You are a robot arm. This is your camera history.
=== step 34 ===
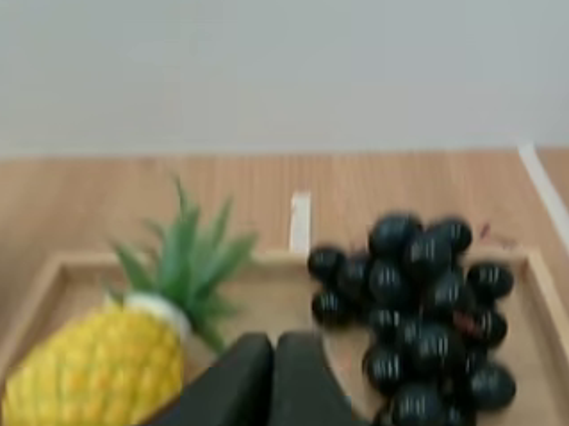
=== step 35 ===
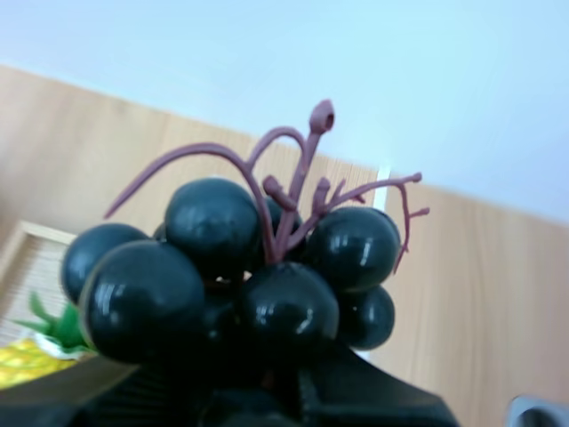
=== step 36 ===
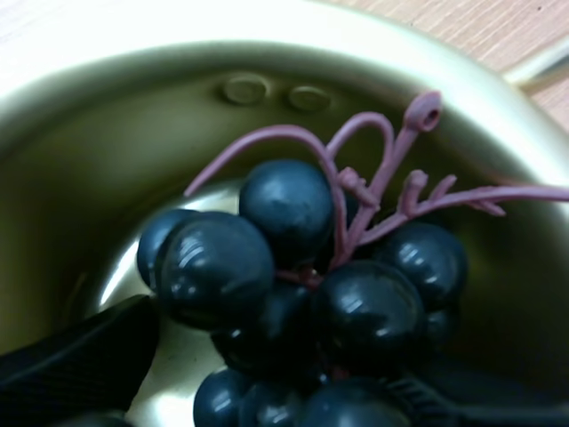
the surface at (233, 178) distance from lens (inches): 5.0
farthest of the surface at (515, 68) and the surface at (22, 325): surface at (515, 68)
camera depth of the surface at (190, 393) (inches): 4.9
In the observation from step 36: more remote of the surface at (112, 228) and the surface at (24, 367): surface at (112, 228)
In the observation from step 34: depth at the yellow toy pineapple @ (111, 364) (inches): 10.2
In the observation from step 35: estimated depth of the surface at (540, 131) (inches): 10.6
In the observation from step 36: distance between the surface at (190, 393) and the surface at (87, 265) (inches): 2.3
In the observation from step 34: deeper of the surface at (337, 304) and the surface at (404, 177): surface at (404, 177)
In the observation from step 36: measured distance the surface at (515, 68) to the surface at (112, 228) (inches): 6.4
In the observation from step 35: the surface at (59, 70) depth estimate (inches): 12.8
